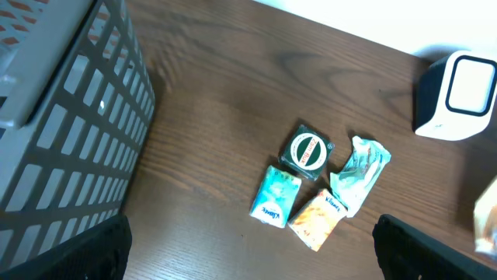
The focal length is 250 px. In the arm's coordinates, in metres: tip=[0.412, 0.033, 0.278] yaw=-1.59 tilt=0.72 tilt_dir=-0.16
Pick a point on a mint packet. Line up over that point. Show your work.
Mint packet: pixel (280, 185)
Spot straight below the gripper: (224, 212)
Gap right in the image: about 0.076 m
Gap up in the image: about 0.038 m
Image right, in the arm's axes = (cos(yaw), sin(yaw)) = (cos(-1.59), sin(-1.59)) = (-0.019, -1.000)
Image up, in the arm's axes = (-sin(yaw), cos(yaw)) = (1.000, -0.019)
Move = gap right * image right + gap up * image up = 0.076 * (-0.019, -1.000) + 0.038 * (1.000, -0.019) = (0.037, -0.077) m
Goal = tip + move = (0.412, 0.033) + (0.037, -0.077) = (0.449, -0.044) m
Length of the move = sqrt(0.037^2 + (-0.077)^2) = 0.085 m
Already lined up (within 0.02 m)? 0.085 >= 0.02, so no
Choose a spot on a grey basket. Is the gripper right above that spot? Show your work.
Grey basket: pixel (78, 96)
Spot straight below the gripper: (224, 212)
Gap right in the image: about -0.104 m
Gap up in the image: about 0.076 m
Image right, in the arm's axes = (cos(yaw), sin(yaw)) = (cos(-1.59), sin(-1.59)) = (-0.019, -1.000)
Image up, in the arm's axes = (-sin(yaw), cos(yaw)) = (1.000, -0.019)
Move = gap right * image right + gap up * image up = -0.104 * (-0.019, -1.000) + 0.076 * (1.000, -0.019) = (0.078, 0.103) m
Goal = tip + move = (0.412, 0.033) + (0.078, 0.103) = (0.490, 0.136) m
Length of the move = sqrt(0.078^2 + 0.103^2) = 0.129 m
Lined up (within 0.02 m)? 0.129 >= 0.02, so no
